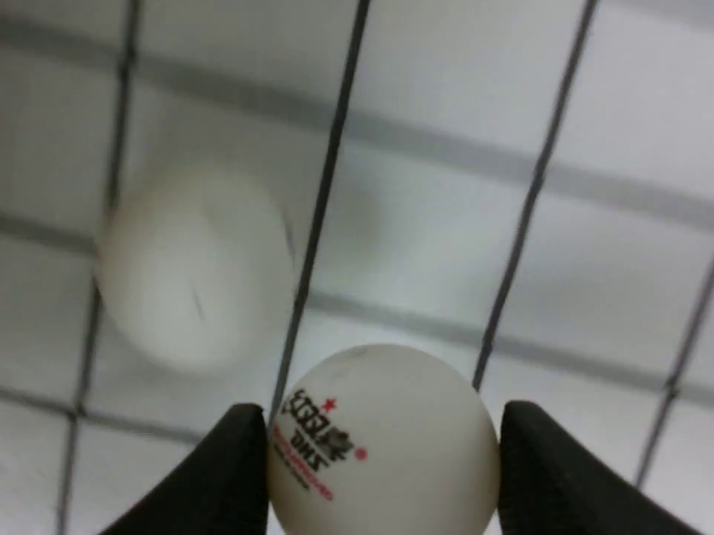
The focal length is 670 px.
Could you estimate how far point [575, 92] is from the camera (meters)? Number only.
0.291
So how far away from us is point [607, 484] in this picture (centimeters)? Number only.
8.7
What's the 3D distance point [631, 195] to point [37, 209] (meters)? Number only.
0.265
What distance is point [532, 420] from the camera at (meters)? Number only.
0.106
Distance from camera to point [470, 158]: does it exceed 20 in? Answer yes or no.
no
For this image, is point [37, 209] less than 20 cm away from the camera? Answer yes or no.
no
